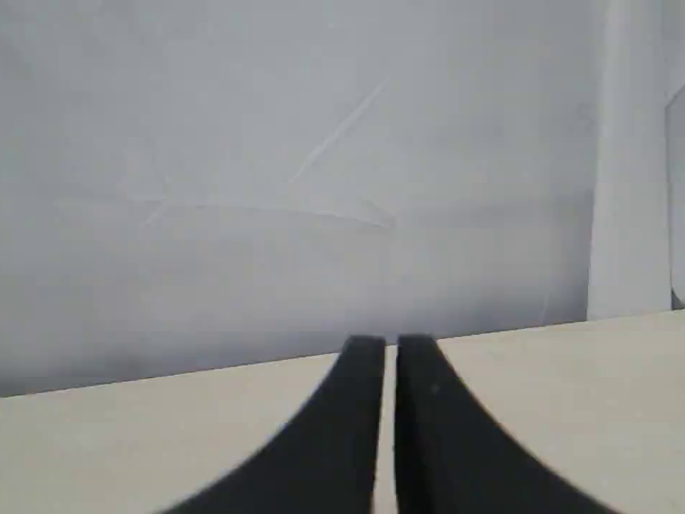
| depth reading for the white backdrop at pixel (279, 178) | 26.5 inches. |
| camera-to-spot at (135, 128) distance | 25.9 inches. |
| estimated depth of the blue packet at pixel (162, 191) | Not in view. |
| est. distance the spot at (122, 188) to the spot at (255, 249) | 5.9 inches. |
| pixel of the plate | No plate in this image. |
